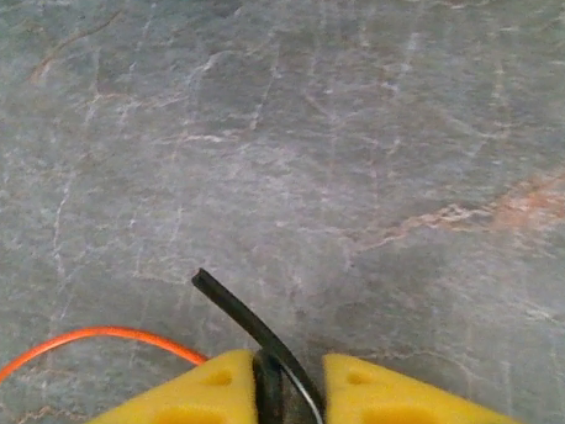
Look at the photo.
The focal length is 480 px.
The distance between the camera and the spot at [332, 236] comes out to 0.10 m.
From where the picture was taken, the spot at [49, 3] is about 0.13 m away.
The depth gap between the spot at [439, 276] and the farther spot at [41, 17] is 0.03 m.
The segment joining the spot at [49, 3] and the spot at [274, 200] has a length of 0.09 m.
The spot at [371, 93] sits 0.11 m from the camera.
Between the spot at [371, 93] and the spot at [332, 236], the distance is 0.03 m.
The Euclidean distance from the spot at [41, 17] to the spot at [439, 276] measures 0.12 m.
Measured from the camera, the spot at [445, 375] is 0.10 m away.
